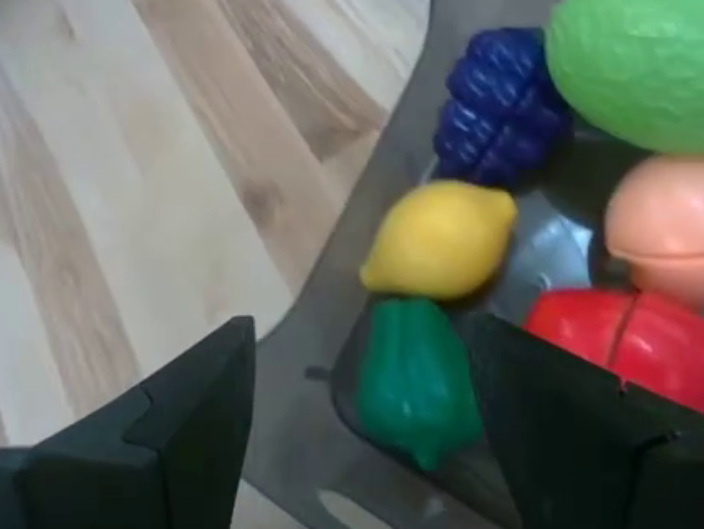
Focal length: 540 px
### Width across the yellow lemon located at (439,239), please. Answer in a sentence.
Side to side, the width of the yellow lemon located at (439,239) is about 46 millimetres.

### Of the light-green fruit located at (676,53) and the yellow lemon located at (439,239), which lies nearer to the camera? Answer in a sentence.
For the light-green fruit located at (676,53) versus the yellow lemon located at (439,239), closer to the camera is the light-green fruit.

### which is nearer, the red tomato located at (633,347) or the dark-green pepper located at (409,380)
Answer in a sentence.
Comparing the red tomato located at (633,347) and the dark-green pepper located at (409,380), the smaller distance from the camera belongs to the red tomato.

